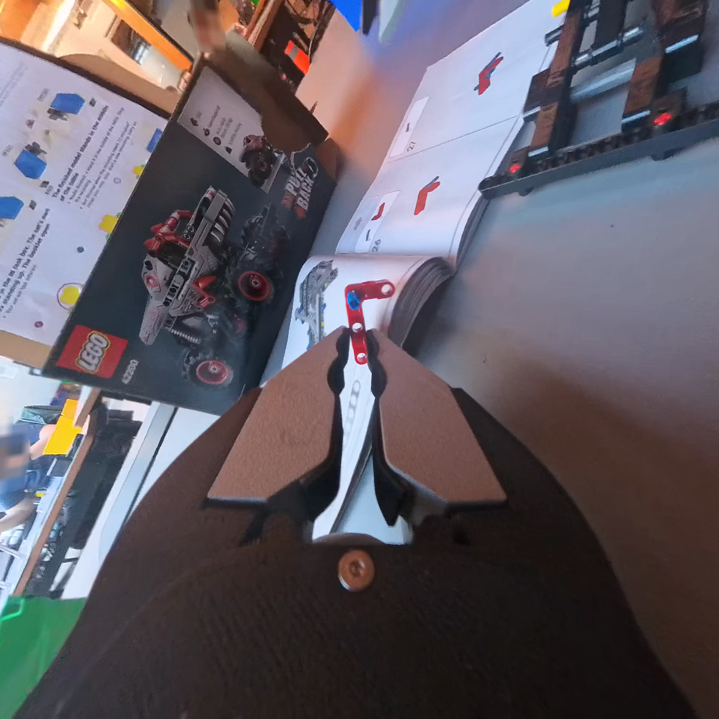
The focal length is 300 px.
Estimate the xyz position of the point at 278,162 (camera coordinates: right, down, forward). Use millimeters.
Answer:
(-75, -182, 279)

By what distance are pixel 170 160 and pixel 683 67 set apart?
29.0 cm

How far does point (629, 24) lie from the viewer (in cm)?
14.8

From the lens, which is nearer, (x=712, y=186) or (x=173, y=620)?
(x=173, y=620)

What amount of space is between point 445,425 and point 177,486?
0.217 ft

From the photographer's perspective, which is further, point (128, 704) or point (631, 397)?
point (631, 397)

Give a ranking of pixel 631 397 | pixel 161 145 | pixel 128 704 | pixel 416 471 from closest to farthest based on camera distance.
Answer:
1. pixel 128 704
2. pixel 416 471
3. pixel 631 397
4. pixel 161 145

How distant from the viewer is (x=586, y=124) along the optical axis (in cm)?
14.3

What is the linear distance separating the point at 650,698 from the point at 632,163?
16.7cm

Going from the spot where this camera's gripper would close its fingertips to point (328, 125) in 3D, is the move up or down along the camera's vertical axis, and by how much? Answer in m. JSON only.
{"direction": "up", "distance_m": 0.300}

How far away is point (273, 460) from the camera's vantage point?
0.072 metres

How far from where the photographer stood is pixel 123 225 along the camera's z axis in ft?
0.696

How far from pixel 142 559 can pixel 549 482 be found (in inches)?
3.28

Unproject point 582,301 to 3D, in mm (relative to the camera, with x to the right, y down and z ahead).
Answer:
(88, -23, 119)

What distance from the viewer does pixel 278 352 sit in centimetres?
28.4

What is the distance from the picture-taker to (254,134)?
262 mm

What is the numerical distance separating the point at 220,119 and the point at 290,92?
14.3 centimetres

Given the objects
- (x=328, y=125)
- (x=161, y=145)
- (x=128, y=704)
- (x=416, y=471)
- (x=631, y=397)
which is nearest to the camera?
(x=128, y=704)

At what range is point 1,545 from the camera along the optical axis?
4.741ft

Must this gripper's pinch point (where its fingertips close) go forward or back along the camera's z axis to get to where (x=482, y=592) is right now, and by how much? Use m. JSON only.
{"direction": "back", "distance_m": 0.105}

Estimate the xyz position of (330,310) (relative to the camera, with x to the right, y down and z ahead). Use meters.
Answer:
(-0.019, -0.032, 0.195)

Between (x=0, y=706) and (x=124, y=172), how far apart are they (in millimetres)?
435

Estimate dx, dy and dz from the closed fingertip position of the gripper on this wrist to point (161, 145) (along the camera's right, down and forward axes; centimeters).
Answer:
(-14.5, -14.2, 6.9)

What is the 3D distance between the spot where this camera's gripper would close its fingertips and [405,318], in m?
0.025

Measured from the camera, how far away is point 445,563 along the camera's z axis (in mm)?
51

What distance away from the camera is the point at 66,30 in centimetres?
428.1

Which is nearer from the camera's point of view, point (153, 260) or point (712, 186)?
point (712, 186)
